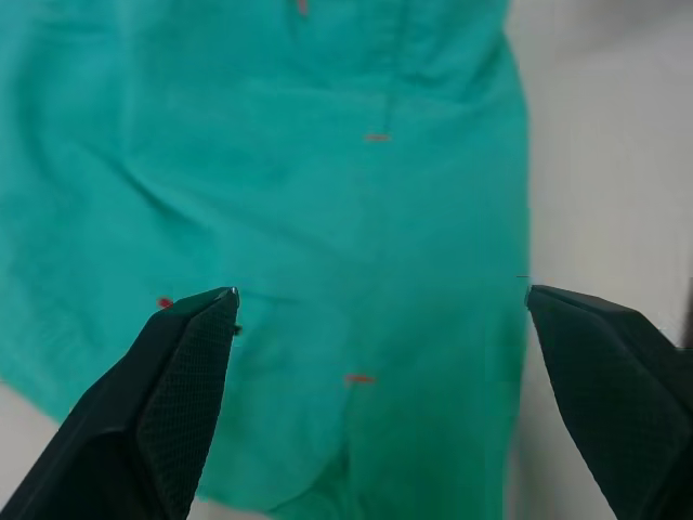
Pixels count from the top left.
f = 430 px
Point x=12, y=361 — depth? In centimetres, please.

13.6 centimetres.

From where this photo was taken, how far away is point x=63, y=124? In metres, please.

0.163 metres.

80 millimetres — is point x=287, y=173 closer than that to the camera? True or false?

False.

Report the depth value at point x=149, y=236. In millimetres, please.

149 millimetres.

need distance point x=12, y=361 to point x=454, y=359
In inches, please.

5.5 inches.

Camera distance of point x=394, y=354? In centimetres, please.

13.2 centimetres.

